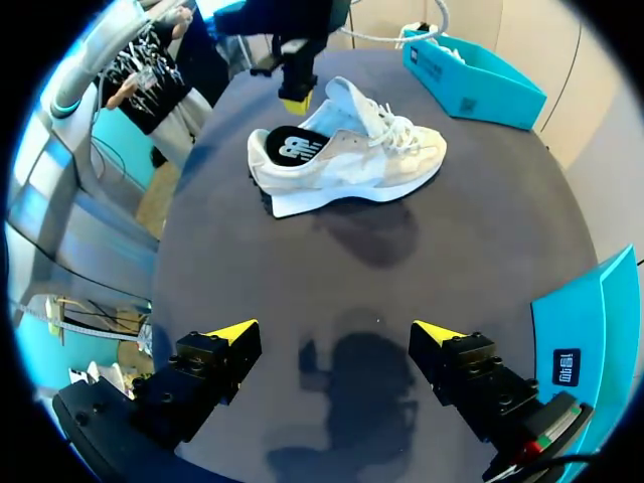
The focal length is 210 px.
Measured from the camera, the closer of point (476, 307) and point (201, 155) is point (476, 307).
Point (235, 295) and point (476, 307) are 32.7 cm apart.
The Euclidean distance from point (252, 149) to point (359, 160) measures 12.8 cm.
Relative to the camera, point (359, 160) sits at a depth of 23.3 cm.
Checking point (235, 295) against point (252, 149), the farther from the camera turns out to be point (235, 295).
In this image, the depth of point (273, 388) is roughly 21.7 cm.
From the lens, point (271, 392) is about 21.5 cm away.
